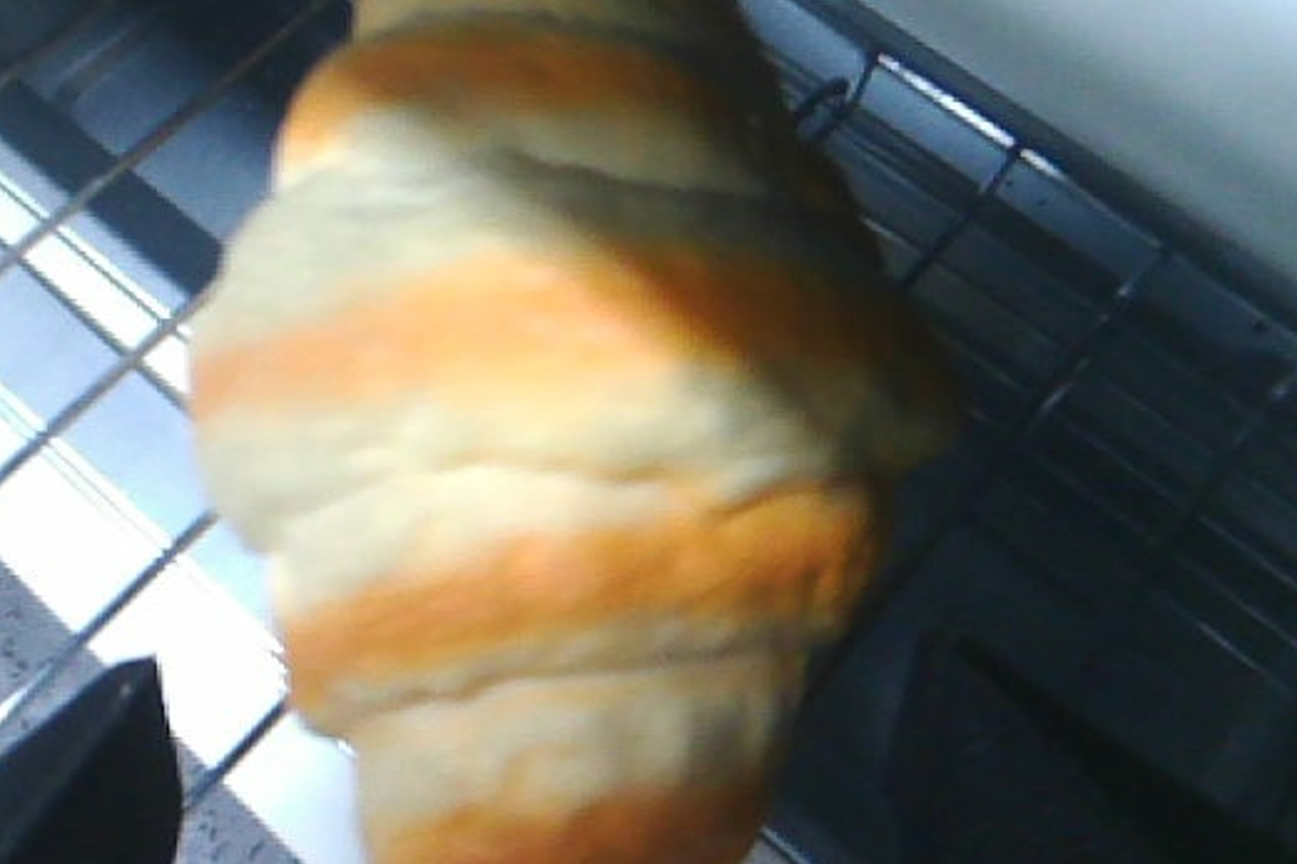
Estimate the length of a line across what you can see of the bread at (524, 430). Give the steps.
Actual span ≈ 7.4 cm
Edge pixels: (215, 283), (862, 591)
Span in pixels = √((862 − 215)² + (591 − 283)²) = 717 px
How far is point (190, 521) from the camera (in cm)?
19.3
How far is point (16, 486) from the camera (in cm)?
19.3
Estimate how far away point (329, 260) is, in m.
0.117
